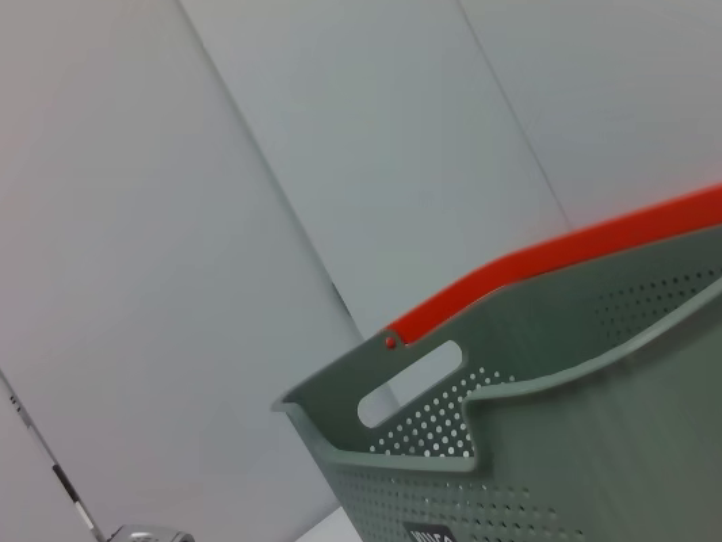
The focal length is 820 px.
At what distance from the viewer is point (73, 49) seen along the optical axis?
36.10 inches

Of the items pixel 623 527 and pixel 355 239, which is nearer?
pixel 623 527

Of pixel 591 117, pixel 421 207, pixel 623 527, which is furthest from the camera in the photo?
pixel 421 207

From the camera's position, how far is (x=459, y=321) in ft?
2.27

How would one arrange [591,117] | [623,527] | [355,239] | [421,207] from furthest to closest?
[355,239] > [421,207] > [591,117] > [623,527]

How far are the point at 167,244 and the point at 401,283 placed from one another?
0.881 feet

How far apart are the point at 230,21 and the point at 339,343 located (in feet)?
1.27

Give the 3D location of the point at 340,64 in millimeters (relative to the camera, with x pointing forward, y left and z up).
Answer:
(793, 19, 198)

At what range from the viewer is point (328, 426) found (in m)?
0.63

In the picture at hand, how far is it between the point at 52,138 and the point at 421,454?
1.747ft

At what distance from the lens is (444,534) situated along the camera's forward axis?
17.69 inches

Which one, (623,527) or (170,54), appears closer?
(623,527)

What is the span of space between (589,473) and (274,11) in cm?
64.1

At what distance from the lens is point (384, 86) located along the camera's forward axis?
757mm

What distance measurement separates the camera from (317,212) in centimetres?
95.1

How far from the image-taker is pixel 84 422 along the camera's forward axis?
0.87 meters

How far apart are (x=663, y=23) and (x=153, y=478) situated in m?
0.67

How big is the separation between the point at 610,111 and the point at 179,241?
20.91 inches

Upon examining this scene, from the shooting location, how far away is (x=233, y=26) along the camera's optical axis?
91.1 cm

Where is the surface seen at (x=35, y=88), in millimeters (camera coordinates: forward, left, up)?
(897, 346, 194)

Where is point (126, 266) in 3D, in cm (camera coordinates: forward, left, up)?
(91.1, 25.6, 0.5)

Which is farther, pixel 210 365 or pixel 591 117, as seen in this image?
pixel 210 365

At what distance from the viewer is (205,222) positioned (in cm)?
95.0
